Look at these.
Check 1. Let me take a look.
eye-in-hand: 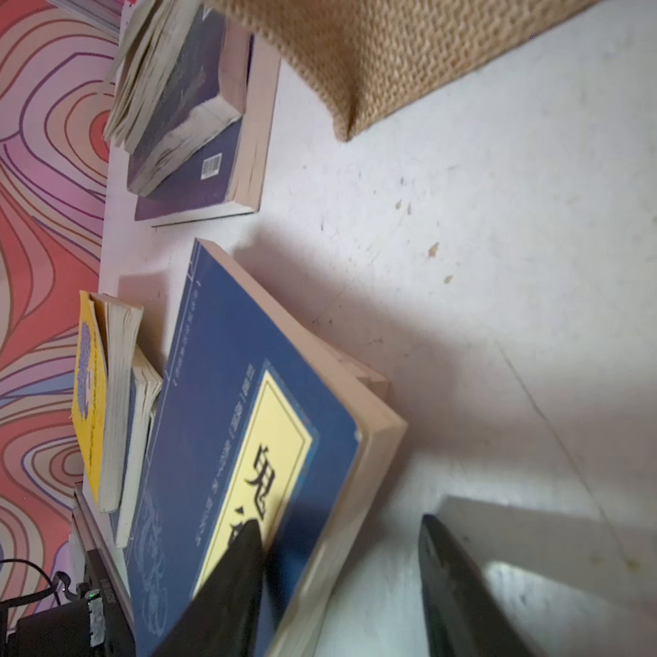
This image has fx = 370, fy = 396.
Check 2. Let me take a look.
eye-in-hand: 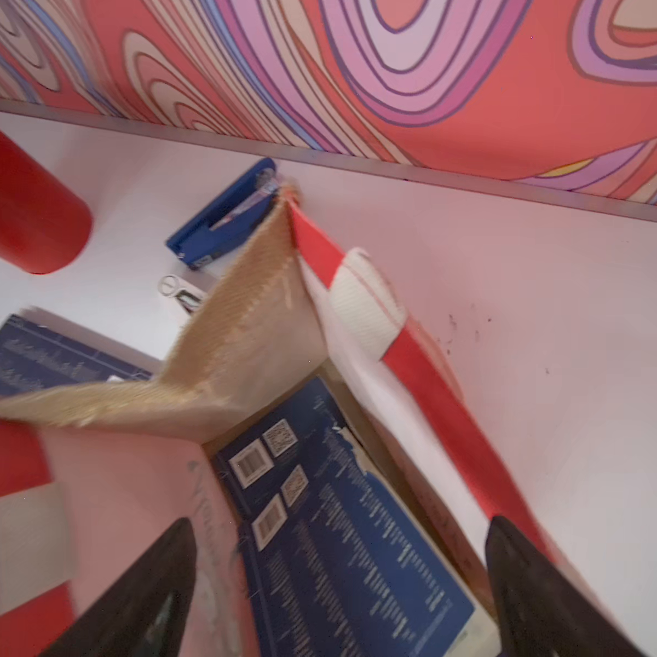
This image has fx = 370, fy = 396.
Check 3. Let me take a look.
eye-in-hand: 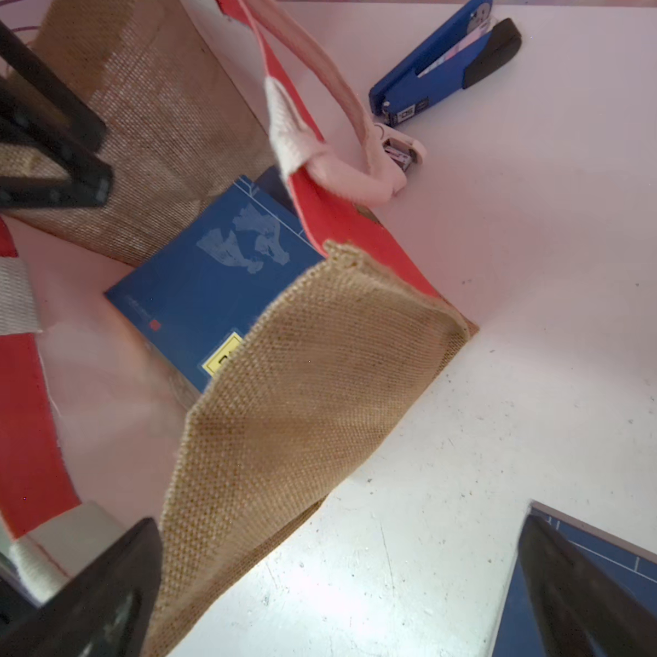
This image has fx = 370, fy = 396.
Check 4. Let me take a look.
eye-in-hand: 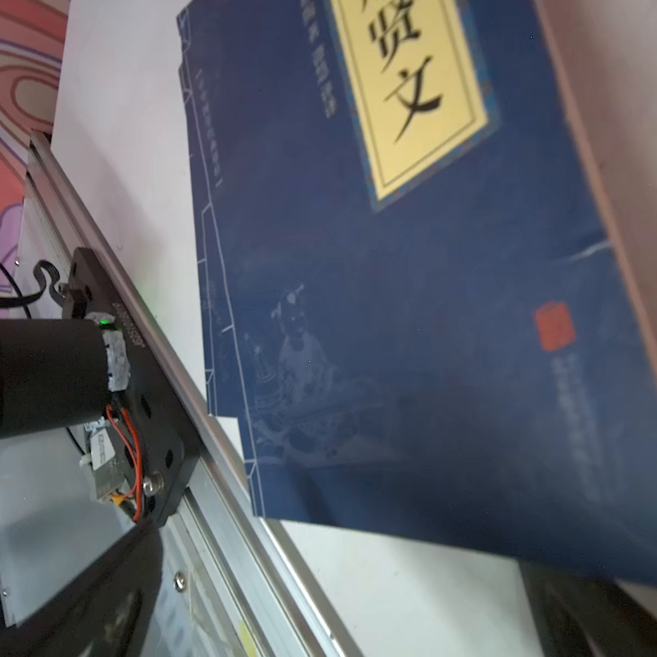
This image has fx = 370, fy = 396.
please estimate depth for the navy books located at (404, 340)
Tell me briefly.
About 94 mm from the camera.

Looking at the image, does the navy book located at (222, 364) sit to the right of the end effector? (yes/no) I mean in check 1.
no

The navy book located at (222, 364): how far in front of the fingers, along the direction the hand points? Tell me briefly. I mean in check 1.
Around 55 mm to go.

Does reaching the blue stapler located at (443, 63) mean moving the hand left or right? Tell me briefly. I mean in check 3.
Going by the photo, right.

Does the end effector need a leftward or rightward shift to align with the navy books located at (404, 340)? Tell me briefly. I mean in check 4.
From what I can see, right.

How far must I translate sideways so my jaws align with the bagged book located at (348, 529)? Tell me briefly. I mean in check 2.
Roughly 2 mm to the right.

